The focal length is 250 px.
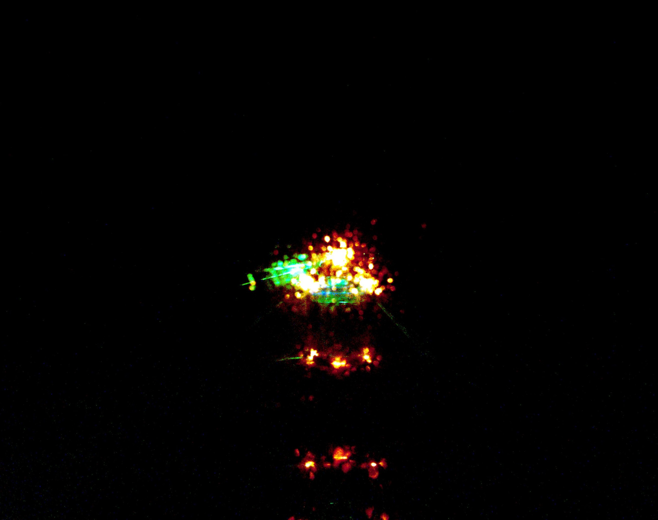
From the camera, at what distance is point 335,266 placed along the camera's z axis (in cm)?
654

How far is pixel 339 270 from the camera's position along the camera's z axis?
6.53 m

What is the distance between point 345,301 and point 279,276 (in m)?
20.4

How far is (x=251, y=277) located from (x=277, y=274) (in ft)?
16.7

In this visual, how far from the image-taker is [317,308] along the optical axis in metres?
6.66

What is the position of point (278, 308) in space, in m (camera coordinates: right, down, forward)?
(-1.77, 1.59, 7.96)

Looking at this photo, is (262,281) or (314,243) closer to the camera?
(314,243)

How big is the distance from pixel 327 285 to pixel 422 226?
2181 centimetres

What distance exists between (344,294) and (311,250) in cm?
147

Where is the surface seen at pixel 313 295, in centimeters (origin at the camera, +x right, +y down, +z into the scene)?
(-53, 96, 648)

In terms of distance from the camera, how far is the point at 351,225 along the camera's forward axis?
635 cm

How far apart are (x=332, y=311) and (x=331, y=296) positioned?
367 mm

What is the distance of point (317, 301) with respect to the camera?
6.52m

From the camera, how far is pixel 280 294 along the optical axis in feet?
35.2

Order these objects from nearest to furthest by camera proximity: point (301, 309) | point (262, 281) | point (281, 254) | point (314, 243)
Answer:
point (314, 243) → point (301, 309) → point (262, 281) → point (281, 254)

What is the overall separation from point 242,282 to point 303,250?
10.3 m

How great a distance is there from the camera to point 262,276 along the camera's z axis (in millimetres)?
20405

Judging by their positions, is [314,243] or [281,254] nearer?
[314,243]

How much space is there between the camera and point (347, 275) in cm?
652

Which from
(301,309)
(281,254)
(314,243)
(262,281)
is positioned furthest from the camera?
(281,254)

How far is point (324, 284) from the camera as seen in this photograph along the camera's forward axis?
656cm

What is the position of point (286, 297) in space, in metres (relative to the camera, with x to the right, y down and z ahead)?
(-1.93, 1.58, 10.05)
